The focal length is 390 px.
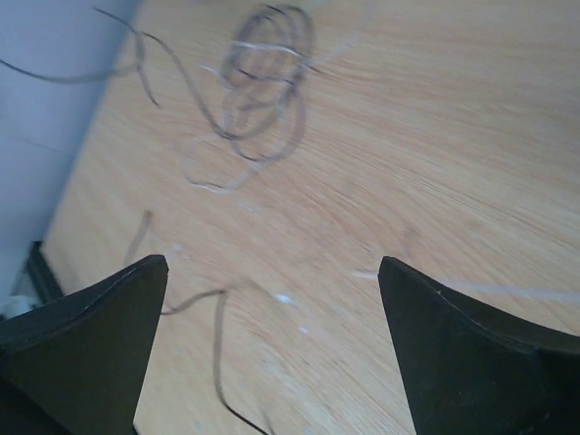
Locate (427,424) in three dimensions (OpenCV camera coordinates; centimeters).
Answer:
(3.8, 5.6, 10.5)

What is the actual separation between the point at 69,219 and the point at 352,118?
58.8 cm

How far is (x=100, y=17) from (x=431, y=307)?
2.727ft

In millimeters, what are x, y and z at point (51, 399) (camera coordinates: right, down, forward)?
(-46, 35, 74)

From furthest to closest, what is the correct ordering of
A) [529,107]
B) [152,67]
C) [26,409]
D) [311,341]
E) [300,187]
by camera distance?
1. [152,67]
2. [300,187]
3. [311,341]
4. [529,107]
5. [26,409]

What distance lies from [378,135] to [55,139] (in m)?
0.69

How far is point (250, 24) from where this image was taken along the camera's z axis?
47.9 centimetres

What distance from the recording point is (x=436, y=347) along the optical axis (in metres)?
0.10

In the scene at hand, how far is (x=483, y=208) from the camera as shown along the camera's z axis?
10.50 inches

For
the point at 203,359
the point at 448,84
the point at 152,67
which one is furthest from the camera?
the point at 152,67

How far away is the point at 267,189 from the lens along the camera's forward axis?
399 mm

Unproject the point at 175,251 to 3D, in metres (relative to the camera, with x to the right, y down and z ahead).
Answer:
(-0.141, 0.042, 0.474)

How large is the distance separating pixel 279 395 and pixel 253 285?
4.04 inches

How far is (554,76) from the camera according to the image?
25.7 centimetres

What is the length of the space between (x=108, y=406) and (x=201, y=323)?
1.080 feet

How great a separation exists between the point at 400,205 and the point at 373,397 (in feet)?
0.48

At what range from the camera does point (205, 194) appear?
0.46 m

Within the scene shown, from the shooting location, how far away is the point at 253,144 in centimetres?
42.8

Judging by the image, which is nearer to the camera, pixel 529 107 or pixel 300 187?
pixel 529 107

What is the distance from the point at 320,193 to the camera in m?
0.36

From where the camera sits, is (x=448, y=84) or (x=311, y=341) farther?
(x=311, y=341)

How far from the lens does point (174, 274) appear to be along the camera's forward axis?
46.5 cm
